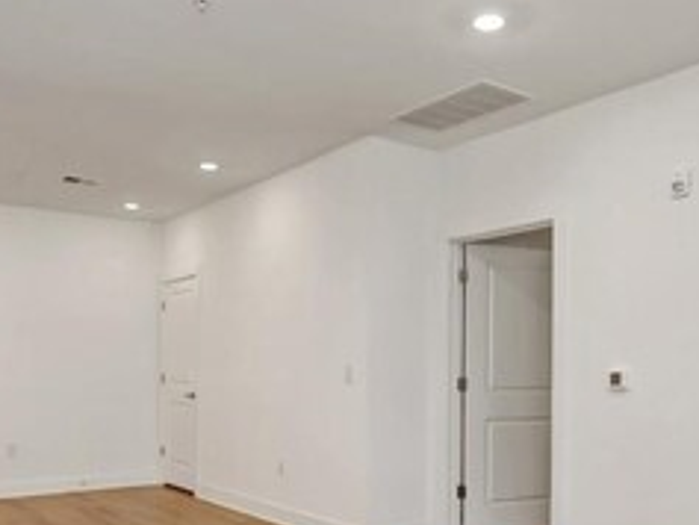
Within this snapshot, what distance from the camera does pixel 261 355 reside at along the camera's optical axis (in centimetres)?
629

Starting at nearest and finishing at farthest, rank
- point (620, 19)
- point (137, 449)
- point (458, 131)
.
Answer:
point (620, 19) → point (458, 131) → point (137, 449)

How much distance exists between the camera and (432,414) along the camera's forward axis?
5.28 meters

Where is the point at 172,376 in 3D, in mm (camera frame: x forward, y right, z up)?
(7776, -1753, -1183)

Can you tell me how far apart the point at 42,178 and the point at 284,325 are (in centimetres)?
232

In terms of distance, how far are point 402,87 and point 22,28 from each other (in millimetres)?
1832

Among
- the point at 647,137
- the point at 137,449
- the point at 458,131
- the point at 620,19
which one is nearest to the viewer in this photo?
the point at 620,19

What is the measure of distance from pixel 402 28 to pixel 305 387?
2.87 metres

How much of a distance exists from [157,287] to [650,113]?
5.52 m

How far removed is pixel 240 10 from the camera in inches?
137

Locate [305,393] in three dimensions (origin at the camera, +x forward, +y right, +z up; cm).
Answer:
(565, -32, -99)

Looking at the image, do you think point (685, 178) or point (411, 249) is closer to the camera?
point (685, 178)

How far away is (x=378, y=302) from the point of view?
5.16 m

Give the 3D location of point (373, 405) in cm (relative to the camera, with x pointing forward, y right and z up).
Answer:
(502, 16, -96)

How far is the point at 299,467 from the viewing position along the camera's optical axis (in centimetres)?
562

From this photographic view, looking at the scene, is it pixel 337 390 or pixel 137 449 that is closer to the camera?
pixel 337 390

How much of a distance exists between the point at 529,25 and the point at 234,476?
4.42 m

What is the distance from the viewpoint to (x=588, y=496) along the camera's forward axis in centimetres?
415

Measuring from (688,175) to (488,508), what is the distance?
8.77 feet

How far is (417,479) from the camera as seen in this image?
5200 millimetres

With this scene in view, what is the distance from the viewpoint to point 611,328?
164 inches

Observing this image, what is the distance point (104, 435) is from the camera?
7.71 meters

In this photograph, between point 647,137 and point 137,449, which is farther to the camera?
point 137,449
